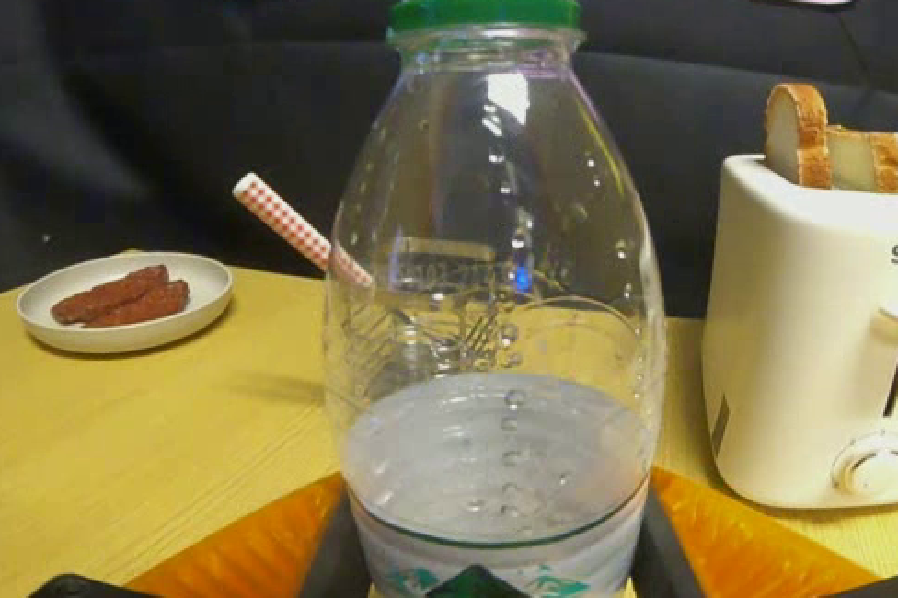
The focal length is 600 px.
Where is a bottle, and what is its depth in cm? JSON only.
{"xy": [492, 278], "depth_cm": 9.2}
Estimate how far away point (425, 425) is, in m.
0.094
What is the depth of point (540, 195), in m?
0.094
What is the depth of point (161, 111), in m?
0.644
